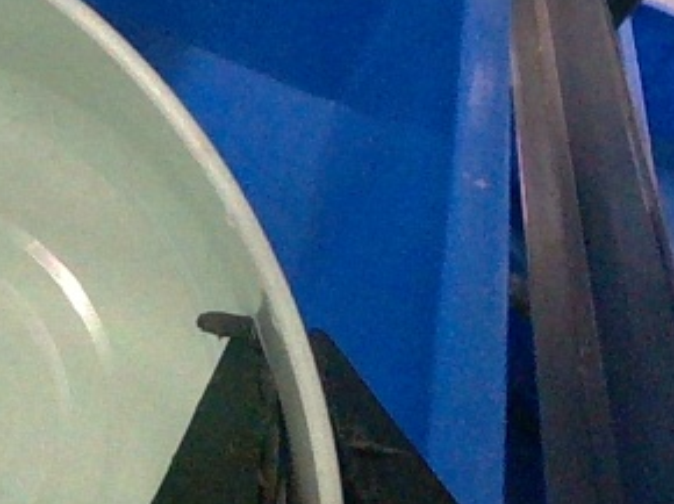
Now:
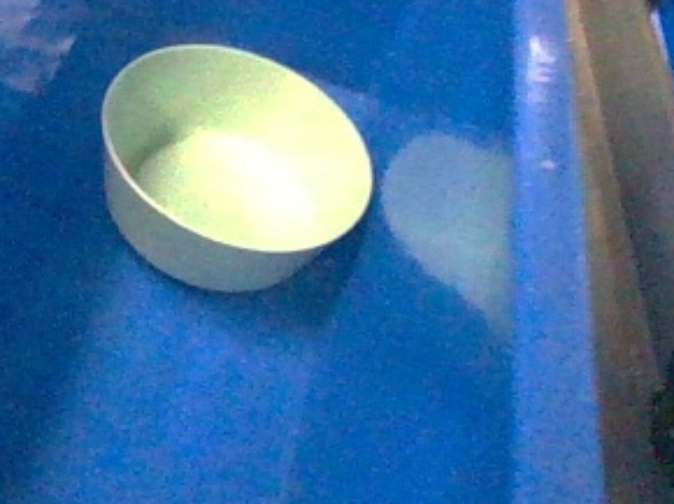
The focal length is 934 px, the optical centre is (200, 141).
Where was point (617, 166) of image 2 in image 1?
[576, 173]
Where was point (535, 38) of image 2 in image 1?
[479, 64]
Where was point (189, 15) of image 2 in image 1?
[170, 23]
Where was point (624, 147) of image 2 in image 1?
[583, 155]
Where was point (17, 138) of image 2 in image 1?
hidden
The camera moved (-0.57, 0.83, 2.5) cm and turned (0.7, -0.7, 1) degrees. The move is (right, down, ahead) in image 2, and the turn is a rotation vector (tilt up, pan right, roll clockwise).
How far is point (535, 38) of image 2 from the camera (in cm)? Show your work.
Match in image 1: (479, 64)
Lens distortion: small
Corrected for the turn = (479, 64) rotated by (-0.7, 0.7, -1) degrees = (490, 70)
Disparity in x = 490 - 535 = -45 px
Pixels from centre = 490 - 200 = 290 px
Depth = (focal length * move right - pixels from centre * move ahead) / disparity = (934 * (-0.57) - 290 * 2.5) / (-45) = (-532.38 - 725) / (-45) = -1257.38 / (-45) = 27.9 cm
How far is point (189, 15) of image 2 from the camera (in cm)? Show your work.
Match in image 1: (170, 23)
Lens distortion: small
Corrected for the turn = (170, 23) rotated by (-0.7, 0.7, -1) degrees = (180, 35)
Disparity in y = 35 - 15 = 20 px
Pixels from centre = 35 - 141 = -106 px
Depth = (focal length * move down - pixels from centre * move ahead) / disparity = (934 * 0.83 - (-106) * 2.5) / 20 = (775.22 - (-265)) / 20 = 1040.22 / 20 = 52.0 cm
